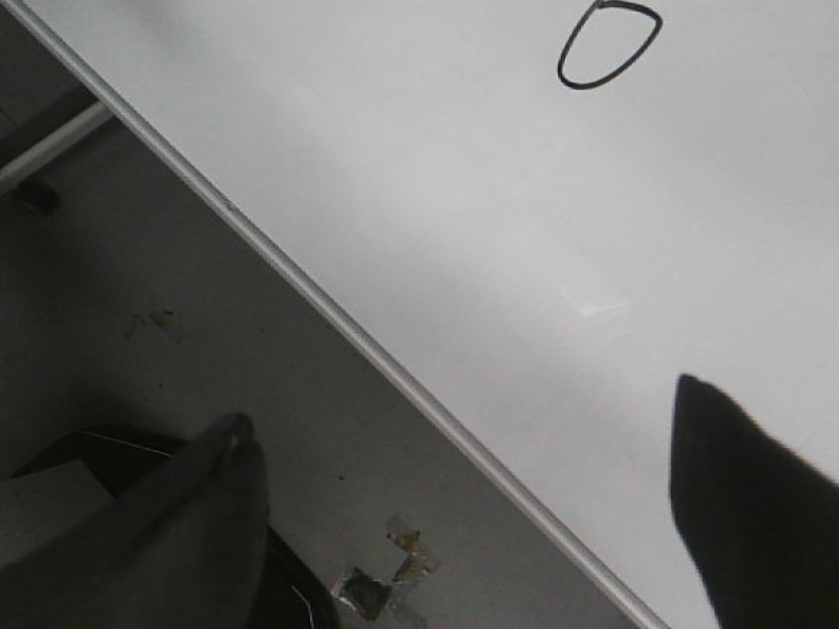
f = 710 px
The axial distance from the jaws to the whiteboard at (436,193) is 12 in.
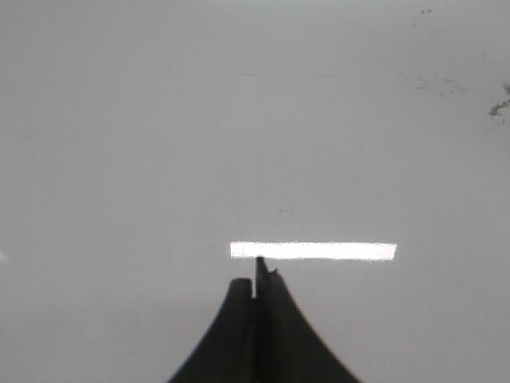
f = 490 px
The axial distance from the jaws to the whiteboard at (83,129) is 10 in.
